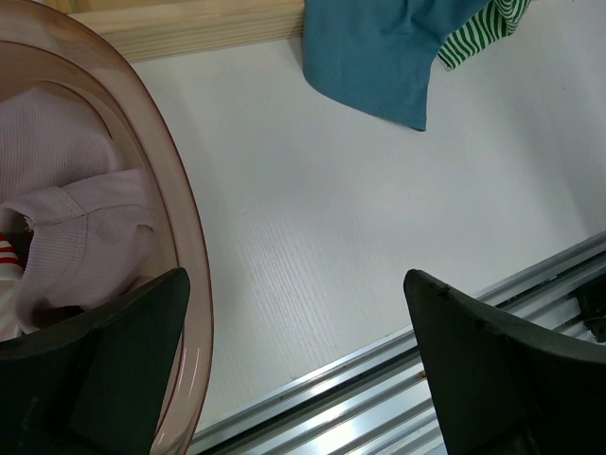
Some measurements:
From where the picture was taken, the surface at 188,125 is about 33.3cm away.
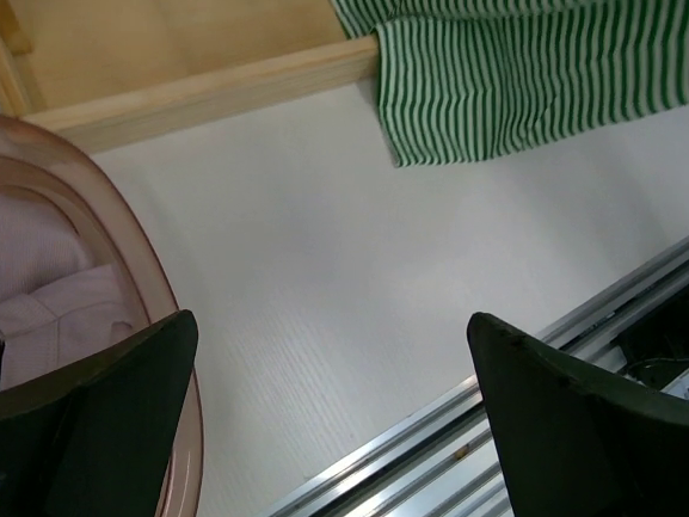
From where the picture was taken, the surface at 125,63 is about 40.3cm away.
